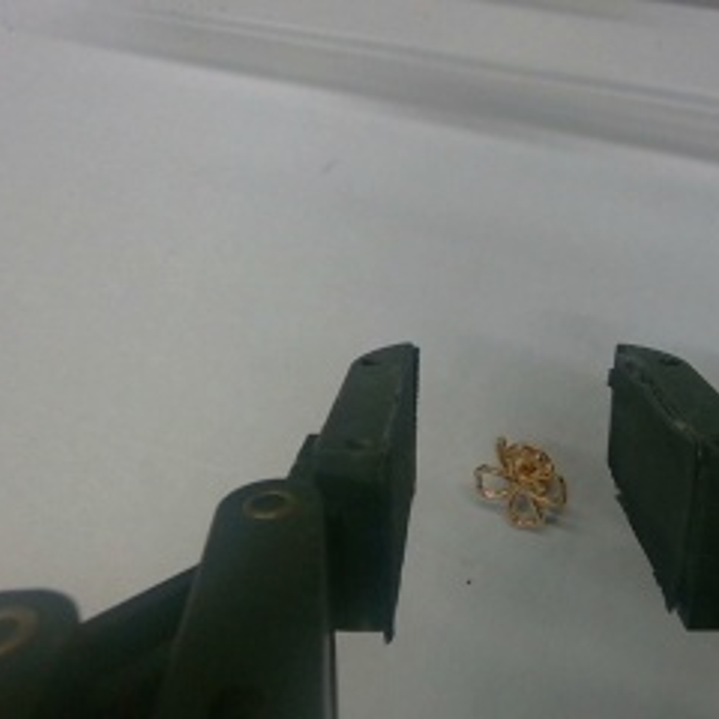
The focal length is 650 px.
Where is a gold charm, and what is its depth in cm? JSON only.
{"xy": [534, 489], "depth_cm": 13.4}
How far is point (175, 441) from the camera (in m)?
0.153
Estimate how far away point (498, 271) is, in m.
0.148
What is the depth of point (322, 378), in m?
0.150
